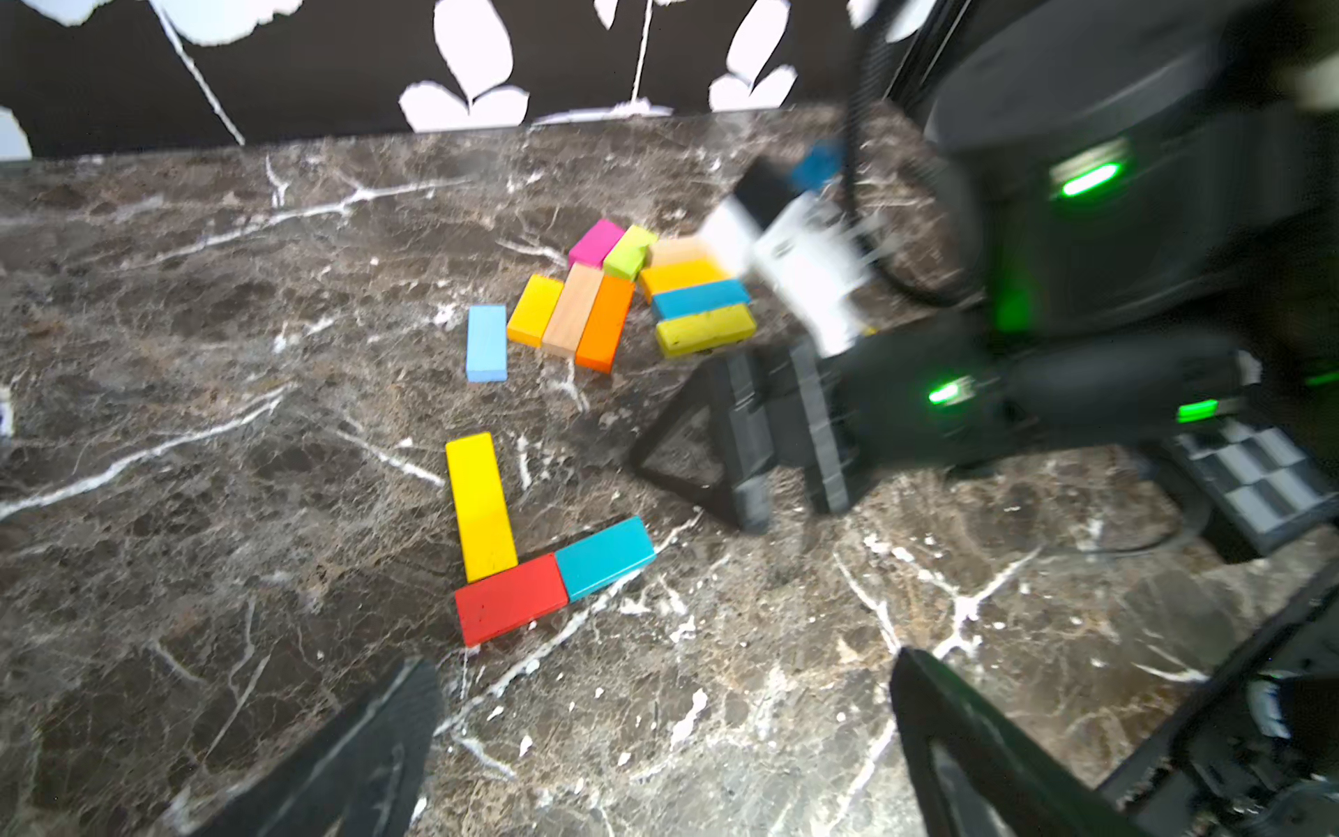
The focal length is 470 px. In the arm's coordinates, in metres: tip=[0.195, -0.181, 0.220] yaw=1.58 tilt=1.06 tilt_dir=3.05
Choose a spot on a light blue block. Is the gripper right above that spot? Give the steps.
Light blue block: at (611, 553)
Spot straight below the gripper: (592, 715)
Offset right in the image ~ 0.005 m
Offset up in the image ~ 0.082 m
Image right, in the arm's axes = (cos(yaw), sin(yaw)) = (cos(1.58), sin(1.58)) = (-0.009, 1.000)
Image up, in the arm's axes = (-sin(yaw), cos(yaw)) = (-1.000, -0.009)
Move = offset right * image right + offset up * image up = 0.005 * (-0.009, 1.000) + 0.082 * (-1.000, -0.009) = (-0.082, 0.004) m
Target = tip + move = (0.195, -0.181) + (-0.082, 0.004) = (0.113, -0.177) m
Distance to move = sqrt((-0.082)**2 + 0.004**2) = 0.082 m
Lined up (within 0.02 m)? 0.082 >= 0.02, so no
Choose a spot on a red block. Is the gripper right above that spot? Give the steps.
Red block: at (523, 594)
Spot straight below the gripper: (592, 715)
Offset right in the image ~ -0.045 m
Offset up in the image ~ 0.056 m
Image right, in the arm's axes = (cos(yaw), sin(yaw)) = (cos(1.58), sin(1.58)) = (-0.009, 1.000)
Image up, in the arm's axes = (-sin(yaw), cos(yaw)) = (-1.000, -0.009)
Move = offset right * image right + offset up * image up = -0.045 * (-0.009, 1.000) + 0.056 * (-1.000, -0.009) = (-0.056, -0.046) m
Target = tip + move = (0.195, -0.181) + (-0.056, -0.046) = (0.139, -0.227) m
Distance to move = sqrt((-0.056)**2 + (-0.046)**2) = 0.072 m
Lined up (within 0.02 m)? 0.072 >= 0.02, so no
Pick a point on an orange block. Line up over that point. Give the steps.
Orange block: at (602, 333)
Spot straight below the gripper: (592, 715)
Offset right in the image ~ -0.012 m, ignoring height (the point only appears right of the landing spot because of the viewpoint)
Offset up in the image ~ 0.254 m
Image right, in the arm's axes = (cos(yaw), sin(yaw)) = (cos(1.58), sin(1.58)) = (-0.009, 1.000)
Image up, in the arm's axes = (-sin(yaw), cos(yaw)) = (-1.000, -0.009)
Move = offset right * image right + offset up * image up = -0.012 * (-0.009, 1.000) + 0.254 * (-1.000, -0.009) = (-0.254, -0.014) m
Target = tip + move = (0.195, -0.181) + (-0.254, -0.014) = (-0.059, -0.195) m
Distance to move = sqrt((-0.254)**2 + (-0.014)**2) = 0.254 m
Lined up to begin with (within 0.02 m)? 0.254 >= 0.02, so no
